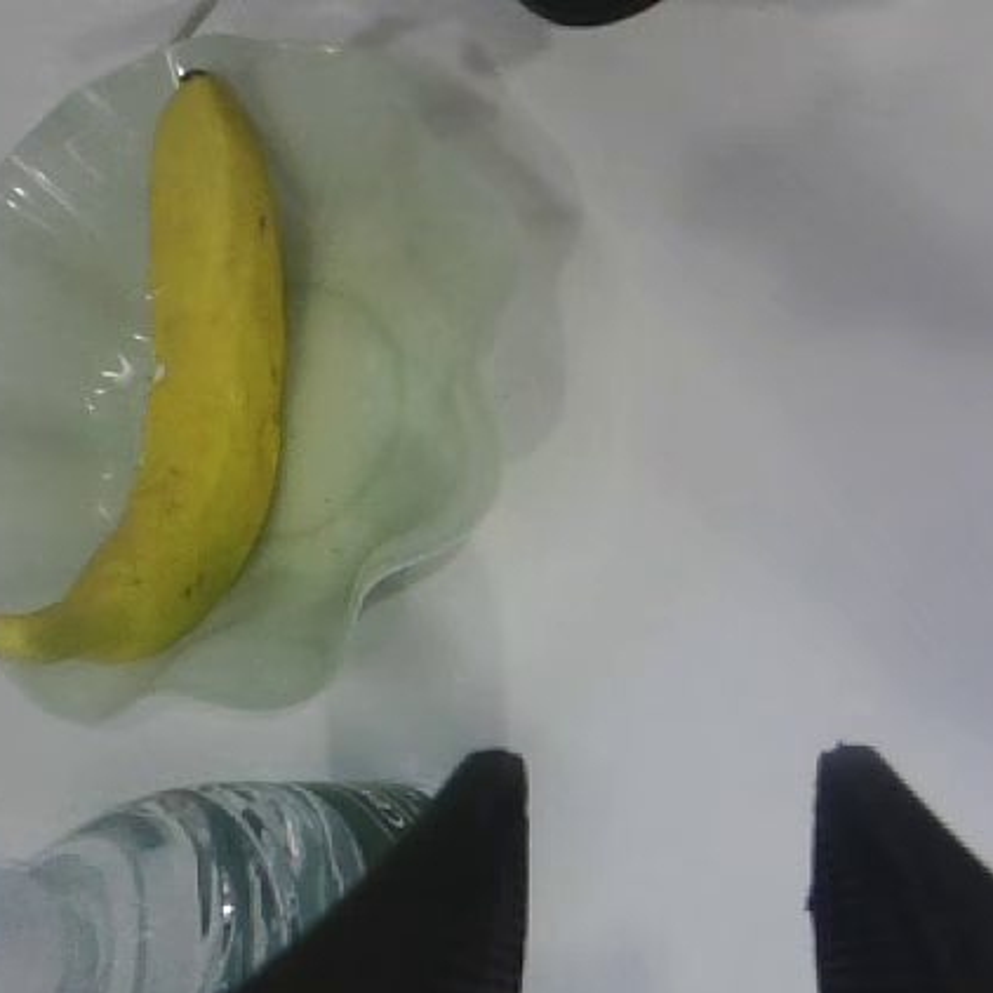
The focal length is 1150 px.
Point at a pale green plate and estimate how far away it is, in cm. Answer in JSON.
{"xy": [24, 370], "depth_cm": 39.5}
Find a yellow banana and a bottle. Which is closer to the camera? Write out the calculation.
Yellow banana: at (182, 542), depth ≈ 34.8 cm
Bottle: at (83, 951), depth ≈ 20.5 cm
Compare the depths: 20.5 < 34.8
Answer: bottle
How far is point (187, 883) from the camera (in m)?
0.229
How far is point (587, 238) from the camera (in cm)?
38.0
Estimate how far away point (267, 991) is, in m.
0.076
